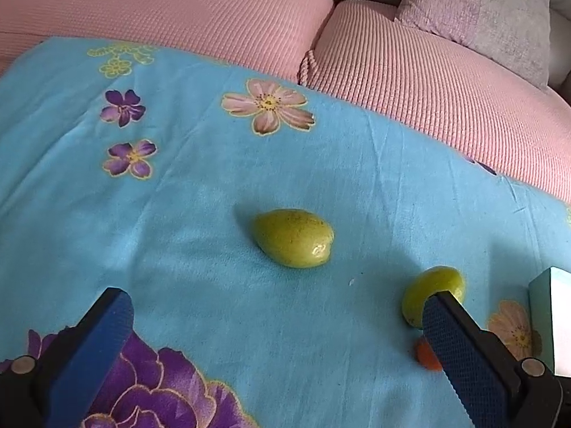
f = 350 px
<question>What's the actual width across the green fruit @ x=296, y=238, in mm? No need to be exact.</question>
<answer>The green fruit @ x=296, y=238: about 51 mm.</answer>
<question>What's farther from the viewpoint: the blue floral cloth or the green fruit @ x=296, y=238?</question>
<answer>The green fruit is deeper.</answer>
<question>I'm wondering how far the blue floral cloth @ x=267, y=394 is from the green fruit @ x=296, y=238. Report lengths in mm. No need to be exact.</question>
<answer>About 96 mm, straight-line.</answer>
